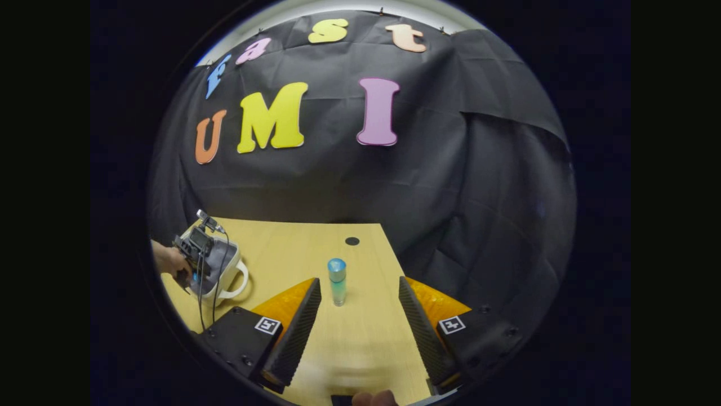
1. Is the distance from the camera to the wooden table at (292, 247) smaller than the distance from the camera to the small upright blue-capped bottle at (337, 281)? Return a boolean.
False
2. The point at (394, 196) — depth? No need to be exact. Say it as you would aloud.
Seventy-two centimetres
3. Along the viewing direction, how far away is the point at (445, 151)? No need to be exact. Say it as you would aloud.
Sixty-eight centimetres
4. The point at (280, 266) is how far from the camera? No need to be exact. Say it as you would aloud.
Forty-six centimetres
5. When you look at this picture and think about how far things are from the camera, which would you say is nearer, the point at (474, 255) or the point at (279, 127)?
The point at (279, 127)
6. which is nearer, the point at (300, 241) or the point at (357, 308)
The point at (357, 308)
